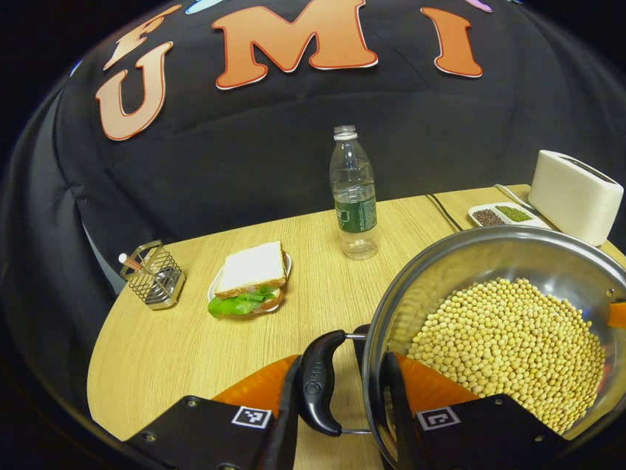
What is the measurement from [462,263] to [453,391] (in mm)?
150

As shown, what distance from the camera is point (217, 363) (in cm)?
21.3

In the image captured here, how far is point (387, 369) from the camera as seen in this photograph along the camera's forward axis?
4.47 inches

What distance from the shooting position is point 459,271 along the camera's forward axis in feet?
0.63

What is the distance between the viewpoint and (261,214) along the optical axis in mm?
553

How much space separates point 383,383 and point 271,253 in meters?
0.27

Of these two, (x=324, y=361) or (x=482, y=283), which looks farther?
(x=482, y=283)

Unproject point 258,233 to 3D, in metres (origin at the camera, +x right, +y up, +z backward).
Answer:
(-0.110, 0.003, -0.466)

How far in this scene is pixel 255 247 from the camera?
371mm

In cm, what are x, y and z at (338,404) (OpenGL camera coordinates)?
(1.7, -17.2, -15.8)

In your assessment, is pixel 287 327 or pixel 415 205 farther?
pixel 415 205

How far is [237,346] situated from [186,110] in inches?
19.90

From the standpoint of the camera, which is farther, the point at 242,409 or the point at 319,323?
the point at 319,323

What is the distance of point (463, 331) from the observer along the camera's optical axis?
0.16m

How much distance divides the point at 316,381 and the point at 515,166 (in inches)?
27.93

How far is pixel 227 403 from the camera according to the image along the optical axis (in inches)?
2.82

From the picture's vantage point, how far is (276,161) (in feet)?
1.54
